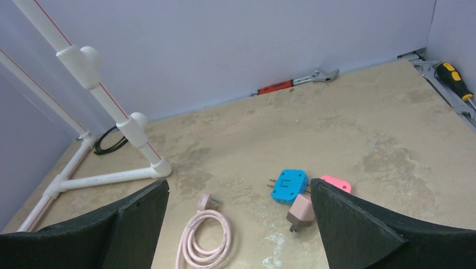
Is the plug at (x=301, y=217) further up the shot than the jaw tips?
No.
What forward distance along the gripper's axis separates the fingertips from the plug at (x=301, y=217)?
It's 0.079 metres.
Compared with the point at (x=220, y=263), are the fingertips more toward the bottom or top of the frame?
The fingertips are nearer the top of the frame than the point at (x=220, y=263).
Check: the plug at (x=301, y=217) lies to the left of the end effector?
no
